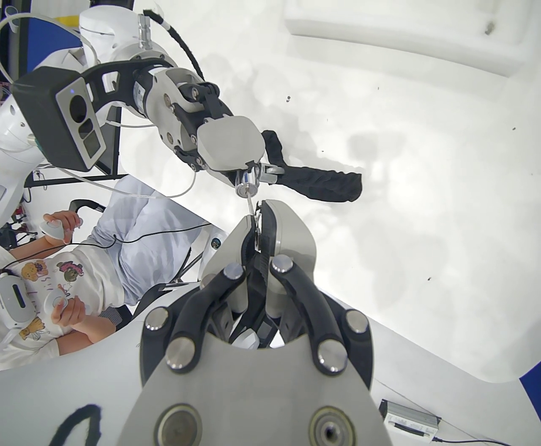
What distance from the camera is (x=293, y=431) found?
0.044m

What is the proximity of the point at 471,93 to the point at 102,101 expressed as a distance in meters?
0.425

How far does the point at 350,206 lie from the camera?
1.083 feet

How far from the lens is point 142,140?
0.525 meters

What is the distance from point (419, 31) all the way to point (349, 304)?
415 mm

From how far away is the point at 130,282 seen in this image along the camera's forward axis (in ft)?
2.507

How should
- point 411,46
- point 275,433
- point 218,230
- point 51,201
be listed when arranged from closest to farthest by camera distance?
point 275,433 < point 411,46 < point 218,230 < point 51,201

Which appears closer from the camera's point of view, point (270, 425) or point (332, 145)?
point (270, 425)

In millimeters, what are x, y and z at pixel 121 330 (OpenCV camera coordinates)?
(-261, 215, 360)

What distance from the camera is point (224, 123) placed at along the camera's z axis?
6.52 inches

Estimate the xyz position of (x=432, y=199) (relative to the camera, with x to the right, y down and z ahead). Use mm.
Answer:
(242, -21, 275)

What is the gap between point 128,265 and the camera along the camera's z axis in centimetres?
75.3

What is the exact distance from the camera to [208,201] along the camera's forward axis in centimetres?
47.0

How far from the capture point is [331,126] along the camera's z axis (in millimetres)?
317

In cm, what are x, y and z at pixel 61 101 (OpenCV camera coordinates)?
(-12.6, -7.1, 11.7)

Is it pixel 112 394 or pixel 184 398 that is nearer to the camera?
pixel 184 398

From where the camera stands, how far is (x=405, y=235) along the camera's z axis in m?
0.301

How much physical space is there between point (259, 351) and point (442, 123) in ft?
1.144

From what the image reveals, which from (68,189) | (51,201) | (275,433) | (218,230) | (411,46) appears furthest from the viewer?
(51,201)

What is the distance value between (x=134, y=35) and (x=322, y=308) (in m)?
0.308

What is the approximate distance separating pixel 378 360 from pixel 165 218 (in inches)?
48.48

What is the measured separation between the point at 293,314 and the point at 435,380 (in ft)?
4.521

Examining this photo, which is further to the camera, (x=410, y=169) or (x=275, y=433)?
(x=410, y=169)
